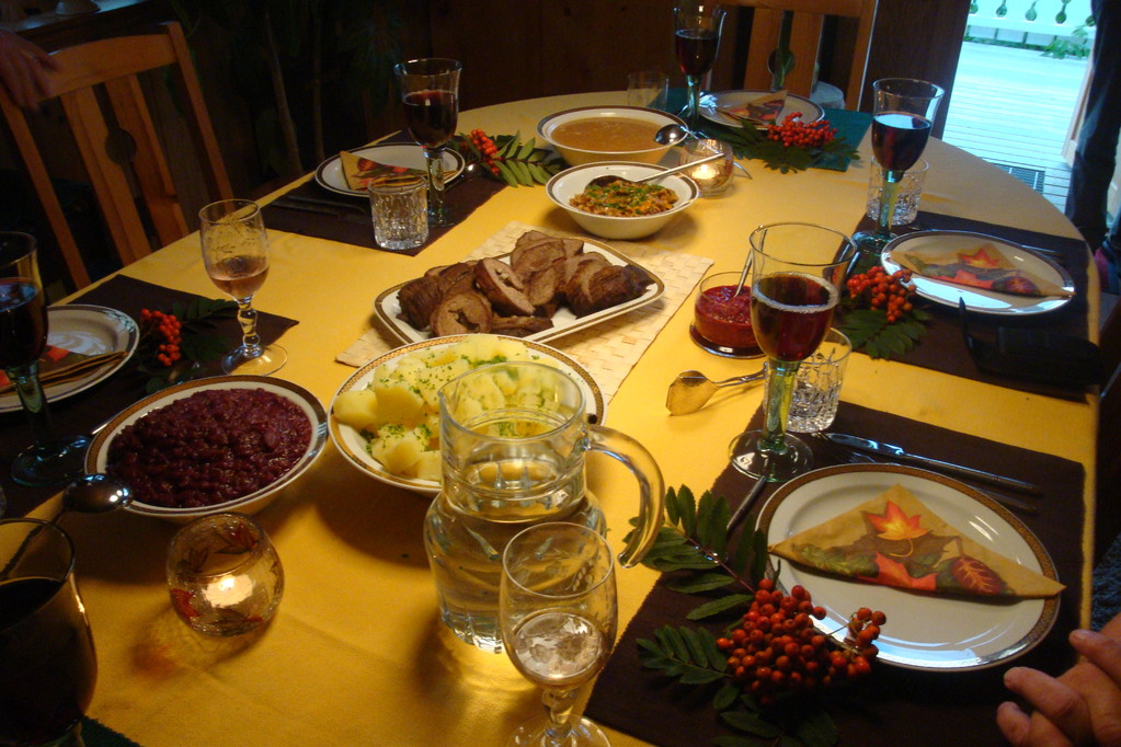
the white dinner plate located at (910, 609) longest visible dimension: 232 millimeters
the stemmed wine glass located at (788, 331) longest visible dimension: 224 millimeters
the folded napkin located at (910, 552) longest visible dimension: 229 millimeters
line length the folded napkin located at (910, 552) to the stemmed wine glass located at (788, 331): 204 millimeters
range to the white dinner plate located at (910, 609): 819 millimeters
camera depth of the stemmed wine glass located at (788, 331): 920 millimeters
